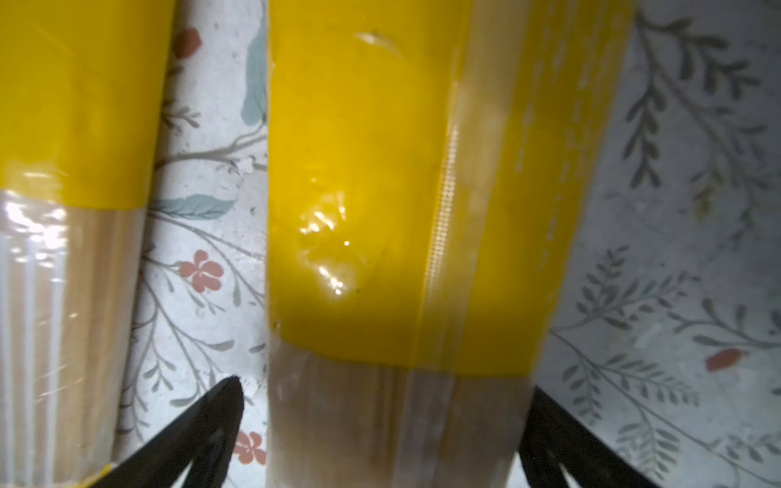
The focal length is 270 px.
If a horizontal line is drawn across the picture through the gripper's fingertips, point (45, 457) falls below it.
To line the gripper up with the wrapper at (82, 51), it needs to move 6.7 centimeters to the left.
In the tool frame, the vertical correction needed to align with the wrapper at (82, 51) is 9.6 centimeters up.
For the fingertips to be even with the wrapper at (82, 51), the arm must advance 0.9 centimeters.
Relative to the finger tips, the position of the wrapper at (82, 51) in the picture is higher.
